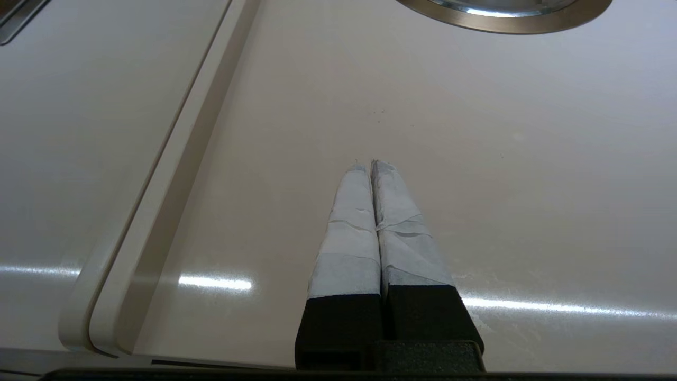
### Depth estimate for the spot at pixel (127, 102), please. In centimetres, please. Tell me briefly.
About 32 centimeters.

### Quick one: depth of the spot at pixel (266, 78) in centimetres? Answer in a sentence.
The depth is 34 centimeters.

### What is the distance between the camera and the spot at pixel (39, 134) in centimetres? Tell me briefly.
30 centimeters or so.

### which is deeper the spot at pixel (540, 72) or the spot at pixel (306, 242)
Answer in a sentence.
That would be the spot at pixel (540, 72).

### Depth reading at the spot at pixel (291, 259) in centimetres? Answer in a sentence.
That's 24 centimeters.

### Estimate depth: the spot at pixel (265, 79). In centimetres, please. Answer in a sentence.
It's roughly 34 centimeters from the lens.

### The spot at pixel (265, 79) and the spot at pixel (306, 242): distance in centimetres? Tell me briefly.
roughly 18 centimeters

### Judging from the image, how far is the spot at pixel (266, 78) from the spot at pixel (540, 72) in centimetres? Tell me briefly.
Roughly 27 centimeters.

